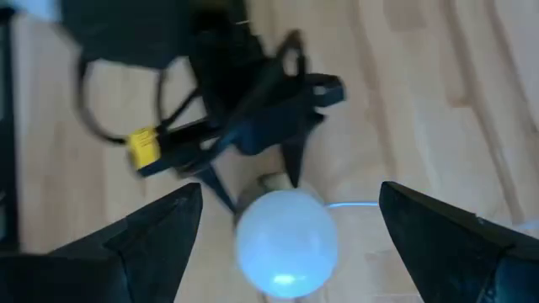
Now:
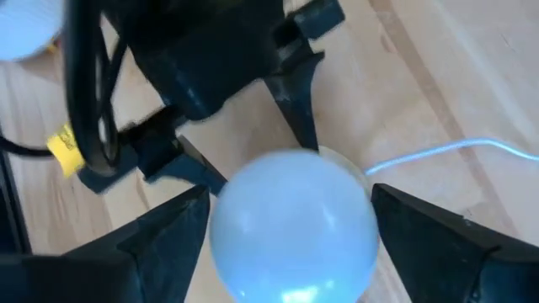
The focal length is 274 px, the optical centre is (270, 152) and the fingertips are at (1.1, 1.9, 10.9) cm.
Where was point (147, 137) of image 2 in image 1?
[185, 146]
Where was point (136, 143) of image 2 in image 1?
[174, 145]
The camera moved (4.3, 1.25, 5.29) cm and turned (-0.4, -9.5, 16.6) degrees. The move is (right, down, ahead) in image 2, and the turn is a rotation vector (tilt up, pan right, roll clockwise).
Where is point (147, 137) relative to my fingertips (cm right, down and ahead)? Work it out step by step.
Same point in image 1: (185, 146)
Lens distortion: small
Without the rotation = (185, 146) rotated by (0.4, 9.5, -16.6) degrees = (234, 162)
Parallax in x = 234 - 147 = 87 px
Pixels from centre = 234 - 270 = -36 px
Depth = (focal length * move right - pixels from centre * move ahead) / parallax = (274 * 4.3 - (-36) * 5.29) / 87 = (1178.2 - (-190.44)) / 87 = 1368.64 / 87 = 15.7 cm
Right of the camera = (x - centre x) * depth / focal length = (147 - 270) * 15.7 / 274 = -7.0 cm
Down from the camera = (y - centre y) * depth / focal length = (137 - 152) * 15.7 / 274 = -0.9 cm
From the fingertips = (right, down, depth) - fingertips = (-7.0, -0.9, 15.7) - (1.1, 1.9, 10.9) = (-8.1, -2.8, 4.8) cm
Between the fingers? no
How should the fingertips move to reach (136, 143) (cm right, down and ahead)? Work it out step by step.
Same point in image 1: (174, 145)
Lens distortion: small
Without the rotation = (174, 145) rotated by (0.4, 9.5, -16.6) degrees = (224, 164)
Parallax in x = 224 - 136 = 88 px
Pixels from centre = 224 - 270 = -46 px
Depth = (focal length * move right - pixels from centre * move ahead) / parallax = (274 * 4.3 - (-46) * 5.29) / 88 = (1178.2 - (-243.34)) / 88 = 1421.54 / 88 = 16.2 cm
Right of the camera = (x - centre x) * depth / focal length = (136 - 270) * 16.2 / 274 = -7.9 cm
Down from the camera = (y - centre y) * depth / focal length = (143 - 152) * 16.2 / 274 = -0.5 cm
From the fingertips = (right, down, depth) - fingertips = (-7.9, -0.5, 16.2) - (1.1, 1.9, 10.9) = (-9.0, -2.4, 5.3) cm
Between the fingers? no
